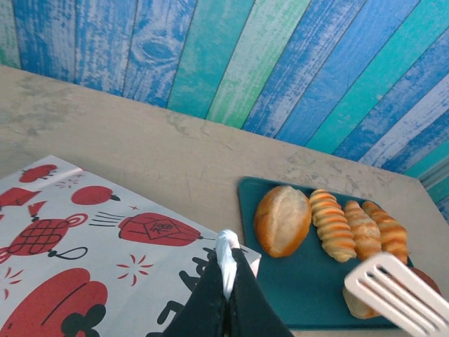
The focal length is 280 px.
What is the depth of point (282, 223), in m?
0.44
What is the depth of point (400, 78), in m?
0.61
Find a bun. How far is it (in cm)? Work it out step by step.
Position in the image: (282, 220)
Opposite edges: (258, 205), (305, 237)
Size in the image = sqrt((305 - 258)^2 + (237 - 205)^2) = 57 px
Actual size: about 9.4 cm
Depth = focal length * actual size / size in the image = 280 * 9.4 / 57 = 46.2 cm
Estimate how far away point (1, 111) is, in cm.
44.0
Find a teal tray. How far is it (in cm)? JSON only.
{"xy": [309, 281], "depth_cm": 44.8}
